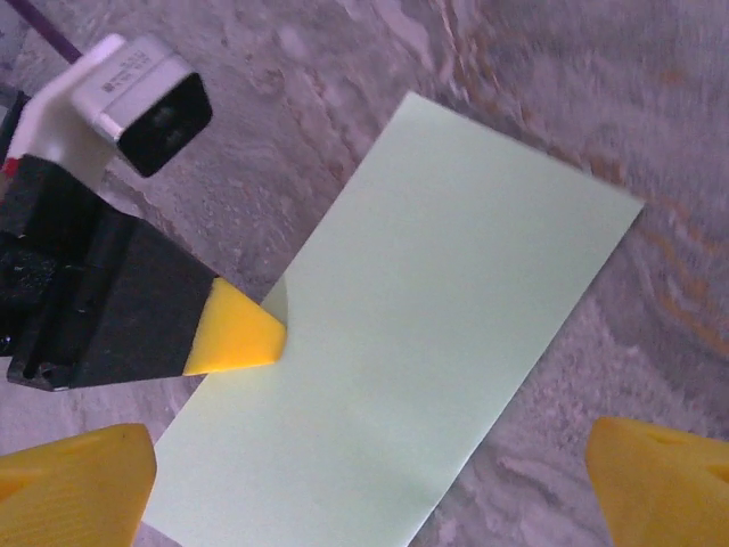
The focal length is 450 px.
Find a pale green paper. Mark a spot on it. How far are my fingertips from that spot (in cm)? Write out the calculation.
Where the fingertips would meet: pixel (371, 442), depth ≈ 9.3 cm
Pale green paper: pixel (431, 287), depth ≈ 18.1 cm
Forward = object depth - fingertip depth = 18.1 - 9.3 = 8.8 cm
Right of the fingertips ≈ 2.5 cm
Down from the fingertips ≈ -3.0 cm
Total distance = √(forward² + right² + down²) = √(8.8² + 2.5² + (-3.0)²) = 9.6 cm
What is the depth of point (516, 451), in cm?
15.3
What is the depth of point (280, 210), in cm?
23.6
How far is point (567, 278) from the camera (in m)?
0.157
